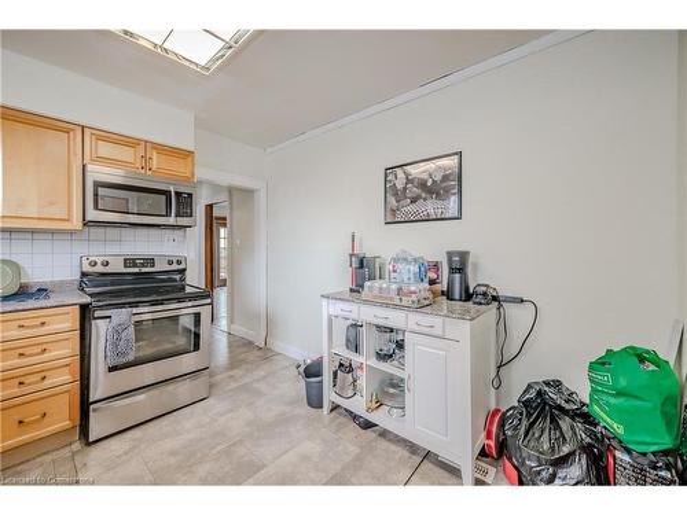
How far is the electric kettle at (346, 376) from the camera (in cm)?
204.3
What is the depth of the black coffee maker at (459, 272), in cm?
181.6
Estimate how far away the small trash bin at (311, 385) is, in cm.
217.0
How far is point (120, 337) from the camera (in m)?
1.801
